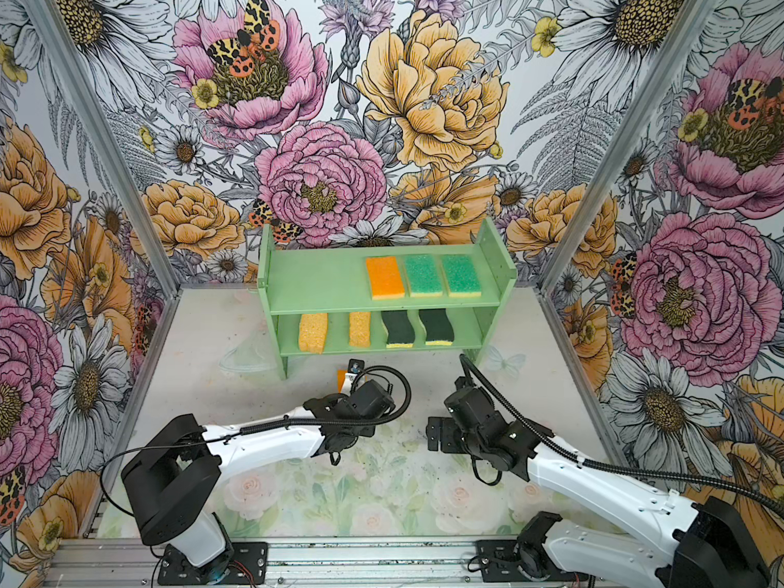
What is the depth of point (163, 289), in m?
1.25
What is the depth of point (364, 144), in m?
0.95
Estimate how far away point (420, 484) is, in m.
0.85
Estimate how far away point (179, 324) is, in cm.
115.0
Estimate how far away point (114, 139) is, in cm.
93.0
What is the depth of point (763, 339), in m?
0.64
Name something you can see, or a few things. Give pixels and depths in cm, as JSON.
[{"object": "orange scrub sponge top", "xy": [386, 282], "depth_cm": 84.2}, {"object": "aluminium front rail", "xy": [319, 562], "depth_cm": 76.5}]
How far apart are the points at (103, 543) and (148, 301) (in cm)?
63.2
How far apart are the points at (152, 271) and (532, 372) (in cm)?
112.1
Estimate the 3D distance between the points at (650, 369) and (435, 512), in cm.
57.2
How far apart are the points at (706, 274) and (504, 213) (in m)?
0.48
